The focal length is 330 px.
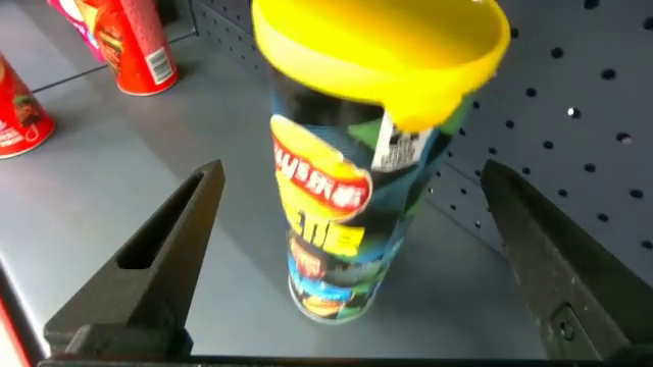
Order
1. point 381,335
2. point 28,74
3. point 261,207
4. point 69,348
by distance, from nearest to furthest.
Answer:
point 69,348 → point 381,335 → point 261,207 → point 28,74

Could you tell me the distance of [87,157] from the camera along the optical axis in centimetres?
30.9

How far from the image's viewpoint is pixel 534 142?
213 mm

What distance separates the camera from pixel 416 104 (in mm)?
76

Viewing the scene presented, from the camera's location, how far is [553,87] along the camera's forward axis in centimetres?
19.0

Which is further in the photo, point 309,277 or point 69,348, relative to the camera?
point 309,277

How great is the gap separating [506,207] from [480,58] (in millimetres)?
52

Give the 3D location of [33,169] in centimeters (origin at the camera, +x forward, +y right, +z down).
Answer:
(29.7, -26.2, -1.5)

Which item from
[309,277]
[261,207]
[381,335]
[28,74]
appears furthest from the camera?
[28,74]

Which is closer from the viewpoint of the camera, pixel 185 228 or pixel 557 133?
pixel 185 228

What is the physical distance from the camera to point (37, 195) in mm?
281

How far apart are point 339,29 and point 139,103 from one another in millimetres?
353

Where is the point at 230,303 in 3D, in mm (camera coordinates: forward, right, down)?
(238, -69, 83)

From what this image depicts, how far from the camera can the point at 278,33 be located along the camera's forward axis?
0.075 meters

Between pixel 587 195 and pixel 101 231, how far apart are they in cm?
34.4

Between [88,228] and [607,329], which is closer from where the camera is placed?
[607,329]

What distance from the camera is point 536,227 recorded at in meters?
0.090

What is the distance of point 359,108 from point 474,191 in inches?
8.43

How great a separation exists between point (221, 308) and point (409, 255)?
14.7 cm

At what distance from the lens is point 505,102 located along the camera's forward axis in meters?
0.213

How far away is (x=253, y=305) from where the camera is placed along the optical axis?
0.239 metres

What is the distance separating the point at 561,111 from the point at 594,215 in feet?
0.230

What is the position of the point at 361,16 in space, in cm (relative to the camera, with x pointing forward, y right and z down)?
(8.0, 0.8, -4.0)
